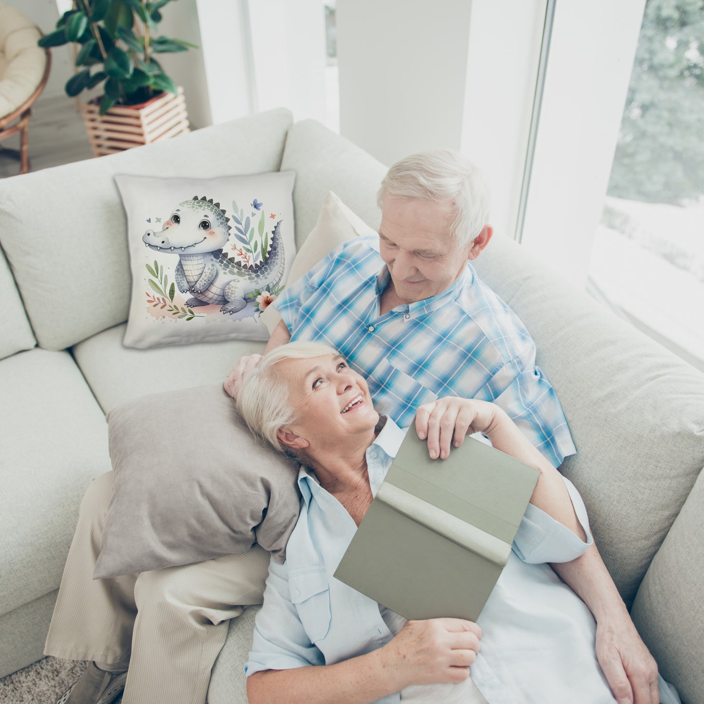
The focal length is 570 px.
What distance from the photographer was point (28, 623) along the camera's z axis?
4.37 ft

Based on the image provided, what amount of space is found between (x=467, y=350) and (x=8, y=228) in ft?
4.40

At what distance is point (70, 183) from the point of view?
1.69m

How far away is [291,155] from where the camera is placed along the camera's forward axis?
196 cm

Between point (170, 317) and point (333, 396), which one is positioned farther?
point (170, 317)

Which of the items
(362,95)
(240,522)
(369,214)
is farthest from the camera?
(362,95)

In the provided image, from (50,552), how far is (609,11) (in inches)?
81.4

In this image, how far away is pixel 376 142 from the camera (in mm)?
2250

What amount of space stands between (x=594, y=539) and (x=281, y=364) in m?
0.67

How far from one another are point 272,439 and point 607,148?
144 centimetres

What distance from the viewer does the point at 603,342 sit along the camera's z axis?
112 cm

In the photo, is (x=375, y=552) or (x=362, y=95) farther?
(x=362, y=95)

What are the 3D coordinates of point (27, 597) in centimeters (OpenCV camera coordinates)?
(-73, 55, 127)

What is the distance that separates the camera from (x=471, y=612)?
2.86ft

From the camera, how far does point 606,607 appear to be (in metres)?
0.94

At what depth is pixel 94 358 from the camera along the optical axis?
1.78 m

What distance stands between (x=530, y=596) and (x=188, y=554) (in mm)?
619

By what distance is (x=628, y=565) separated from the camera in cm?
100

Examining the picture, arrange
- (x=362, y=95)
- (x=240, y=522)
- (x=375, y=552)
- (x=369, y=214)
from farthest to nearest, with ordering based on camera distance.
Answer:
(x=362, y=95) → (x=369, y=214) → (x=240, y=522) → (x=375, y=552)

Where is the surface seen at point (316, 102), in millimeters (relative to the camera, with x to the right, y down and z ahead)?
(-209, -1491, 3379)

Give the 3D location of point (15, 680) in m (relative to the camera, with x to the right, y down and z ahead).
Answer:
(-0.82, 0.81, 1.39)

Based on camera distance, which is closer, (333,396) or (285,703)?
(285,703)

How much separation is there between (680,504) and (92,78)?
10.3 feet
